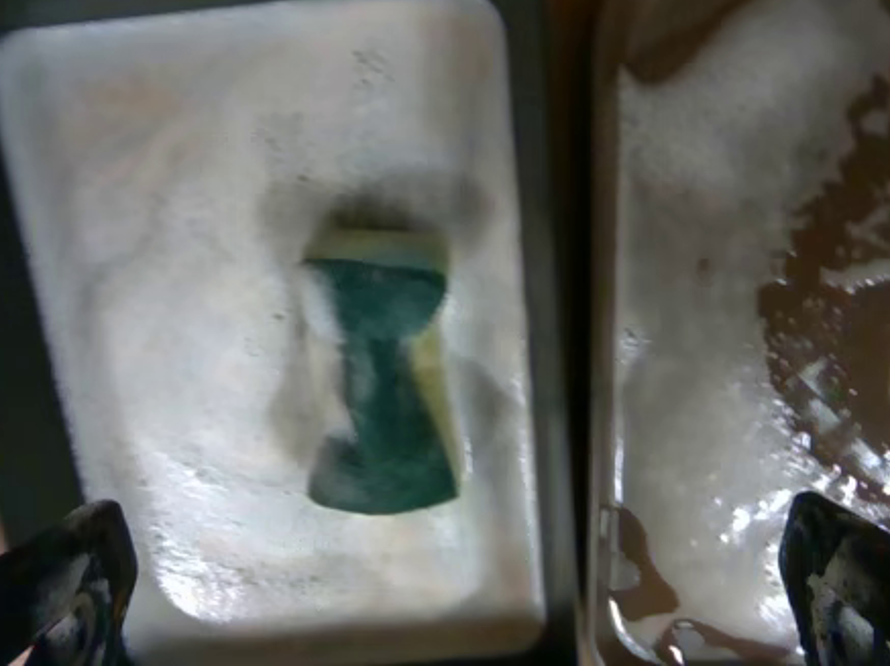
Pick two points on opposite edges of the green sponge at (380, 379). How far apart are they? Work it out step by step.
Physical size ~ 9.4 cm
Endpoints: (377, 232), (383, 513)
Size in the image = sqrt((383 - 377)**2 + (513 - 232)**2) = 281 px
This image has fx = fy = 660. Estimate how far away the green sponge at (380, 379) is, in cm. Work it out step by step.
Depth = focal length * physical size / size in the image = 660 * 9.4 / 281 = 22.1 cm
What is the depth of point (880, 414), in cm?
24.8
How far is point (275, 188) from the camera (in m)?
0.228
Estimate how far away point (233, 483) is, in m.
0.254
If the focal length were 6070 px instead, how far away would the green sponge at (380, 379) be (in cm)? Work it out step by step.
Depth = focal length * physical size / size in the image = 6070 * 9.4 / 281 = 203.1 cm
